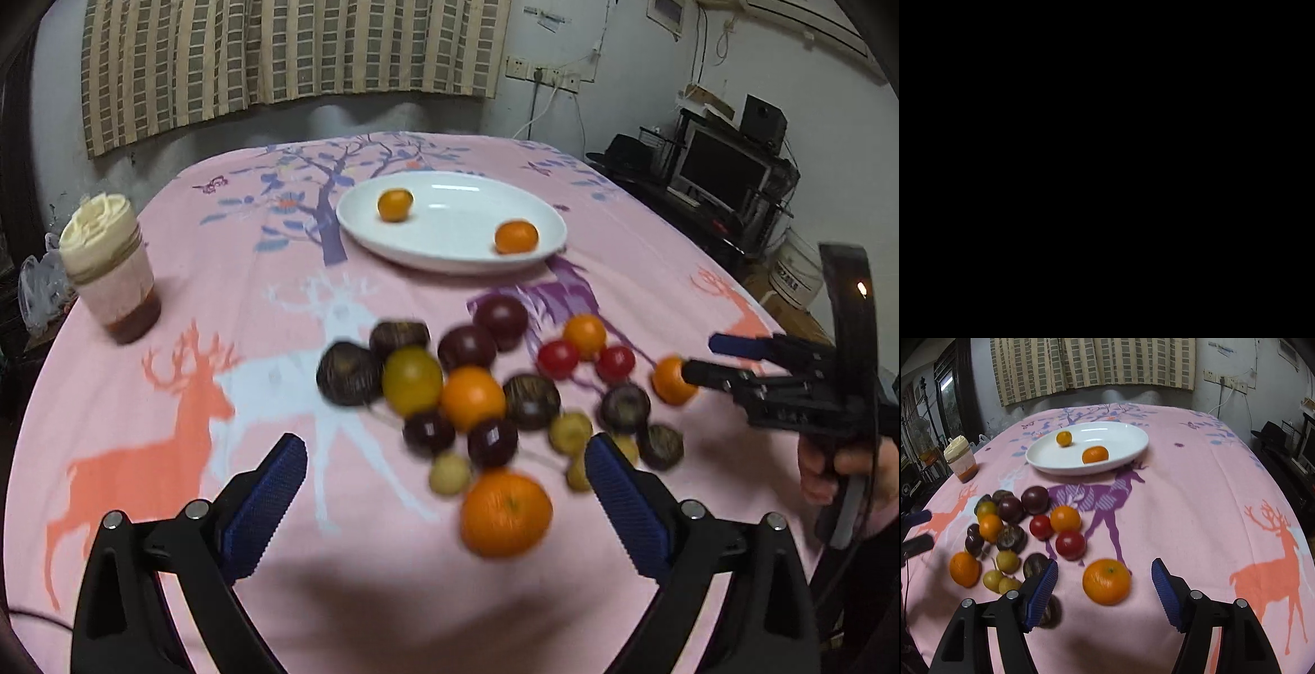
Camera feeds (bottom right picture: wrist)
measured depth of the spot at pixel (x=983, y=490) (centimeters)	29.5
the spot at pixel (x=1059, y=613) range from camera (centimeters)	13.0
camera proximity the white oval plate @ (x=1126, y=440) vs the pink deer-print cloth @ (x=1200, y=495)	pink deer-print cloth
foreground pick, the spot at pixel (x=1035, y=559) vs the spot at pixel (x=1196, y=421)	spot at pixel (x=1035, y=559)
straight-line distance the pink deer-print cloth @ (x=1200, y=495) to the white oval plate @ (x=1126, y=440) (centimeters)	21.0
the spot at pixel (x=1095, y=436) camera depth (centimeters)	39.7
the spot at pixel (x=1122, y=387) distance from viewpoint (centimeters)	91.6
